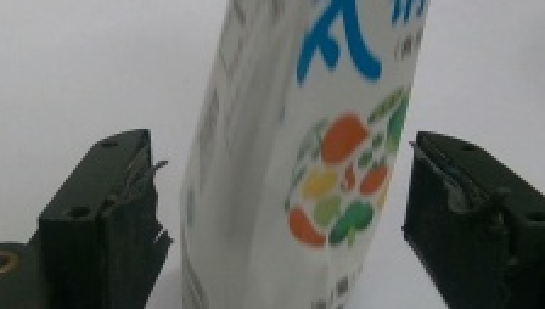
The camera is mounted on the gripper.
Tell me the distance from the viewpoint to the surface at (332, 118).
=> The depth is 114 mm.
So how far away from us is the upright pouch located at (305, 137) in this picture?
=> 110 mm, roughly.
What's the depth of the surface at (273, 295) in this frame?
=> The surface at (273, 295) sits about 120 mm away.
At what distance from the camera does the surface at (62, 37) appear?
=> The camera is 250 mm from the surface at (62, 37).
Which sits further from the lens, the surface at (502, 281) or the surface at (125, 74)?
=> Looks like the surface at (125, 74).
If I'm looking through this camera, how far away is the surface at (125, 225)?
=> I'd estimate 81 mm.
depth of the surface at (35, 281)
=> I'd estimate 66 mm.
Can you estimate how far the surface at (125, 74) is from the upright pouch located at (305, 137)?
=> Around 154 mm.
